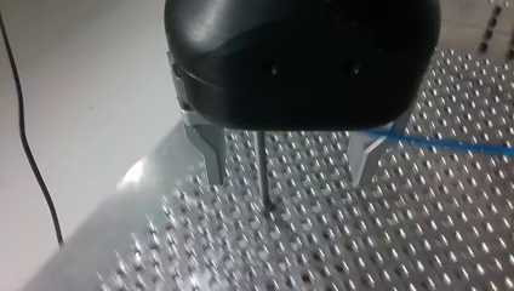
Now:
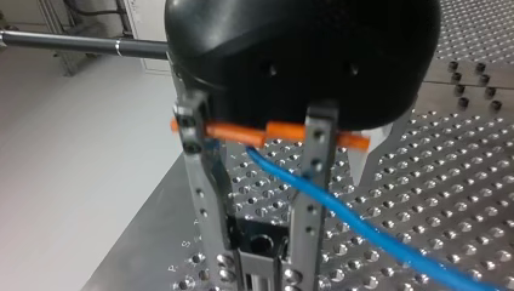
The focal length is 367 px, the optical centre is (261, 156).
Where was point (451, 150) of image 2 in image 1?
[449, 84]
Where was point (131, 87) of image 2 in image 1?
out of view
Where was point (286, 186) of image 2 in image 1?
hidden
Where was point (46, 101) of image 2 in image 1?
out of view
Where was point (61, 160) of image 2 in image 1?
[152, 44]
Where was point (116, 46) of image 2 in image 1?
out of view
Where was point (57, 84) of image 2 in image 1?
out of view
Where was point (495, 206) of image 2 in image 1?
[457, 128]
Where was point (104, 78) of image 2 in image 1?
out of view
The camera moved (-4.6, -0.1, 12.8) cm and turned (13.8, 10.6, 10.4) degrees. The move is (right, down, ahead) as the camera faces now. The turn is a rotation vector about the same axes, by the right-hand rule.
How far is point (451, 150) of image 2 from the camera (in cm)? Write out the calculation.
Same point in image 1: (449, 84)
Lens distortion: small
With the camera's turn undone = (449, 84) rotated by (-13.8, -10.6, -10.4) degrees = (360, 151)
Parallax in x = 360 - 451 = -91 px
Pixels from centre = 360 - 261 = 99 px
Depth = (focal length * move right - pixels from centre * move ahead) / parallax = (367 * (-4.6) - 99 * 12.8) / (-91) = (-1688.2 - 1267.2) / (-91) = -2955.4 / (-91) = 32.5 cm
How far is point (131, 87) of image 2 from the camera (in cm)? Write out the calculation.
Same point in image 1: out of view, so can't triangulate
Depth by eye: about 189.7 cm
